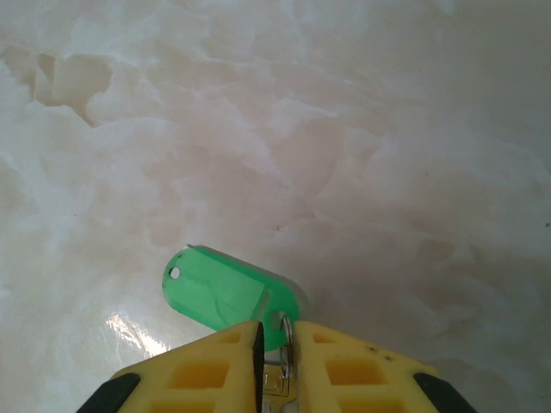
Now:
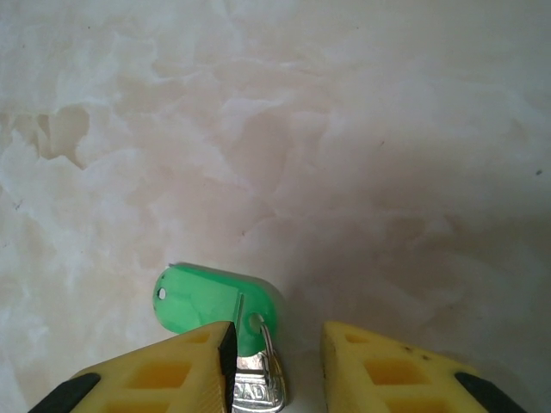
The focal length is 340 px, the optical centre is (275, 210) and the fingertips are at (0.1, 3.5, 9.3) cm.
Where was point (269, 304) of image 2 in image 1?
[294, 303]
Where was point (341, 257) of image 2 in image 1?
[373, 267]
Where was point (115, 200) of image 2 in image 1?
[131, 168]
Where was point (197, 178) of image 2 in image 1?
[236, 165]
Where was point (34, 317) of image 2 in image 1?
out of view
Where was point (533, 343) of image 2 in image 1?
[525, 359]
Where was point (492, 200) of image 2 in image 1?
[509, 240]
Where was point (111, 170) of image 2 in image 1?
[131, 136]
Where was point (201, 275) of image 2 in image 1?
[225, 263]
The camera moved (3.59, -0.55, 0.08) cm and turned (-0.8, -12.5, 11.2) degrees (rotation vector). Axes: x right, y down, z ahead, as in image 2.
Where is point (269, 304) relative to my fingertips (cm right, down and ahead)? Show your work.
Same point in image 1: (294, 303)
Lens distortion: small
With the camera's turn undone = (294, 303) rotated by (0.8, 12.5, -11.2) degrees = (388, 289)
Parallax in x = 388 - 269 = 119 px
Pixels from centre = 388 - 275 = 113 px
Depth = (focal length * move right - pixels from centre * move ahead) / parallax = (340 * 3.59 - 113 * 0.08) / 119 = (1220.6 - 9.04) / 119 = 1211.56 / 119 = 10.2 cm
Right of the camera = (x - centre x) * depth / focal length = (269 - 275) * 10.2 / 340 = -0.2 cm
Down from the camera = (y - centre y) * depth / focal length = (304 - 210) * 10.2 / 340 = 2.8 cm
Offset = (right, down, depth) - fingertips = (-0.2, 2.8, 10.2) - (0.1, 3.5, 9.3) = (-0.3, -0.7, 0.9) cm
Would closing now pinch that exact spot? maybe
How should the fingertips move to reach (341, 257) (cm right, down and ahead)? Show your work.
Same point in image 1: (373, 267)
Lens distortion: small
With the camera's turn undone = (373, 267) rotated by (0.8, 12.5, -11.2) degrees = (470, 238)
Parallax in x = 470 - 341 = 129 px
Pixels from centre = 470 - 275 = 195 px
Depth = (focal length * move right - pixels from centre * move ahead) / parallax = (340 * 3.59 - 195 * 0.08) / 129 = (1220.6 - 15.6) / 129 = 1205 / 129 = 9.3 cm
Right of the camera = (x - centre x) * depth / focal length = (341 - 275) * 9.3 / 340 = 1.8 cm
Down from the camera = (y - centre y) * depth / focal length = (257 - 210) * 9.3 / 340 = 1.3 cm
Offset = (right, down, depth) - fingertips = (1.8, 1.3, 9.3) - (0.1, 3.5, 9.3) = (1.7, -2.2, 0.0) cm
Would closing now pinch that exact spot? no
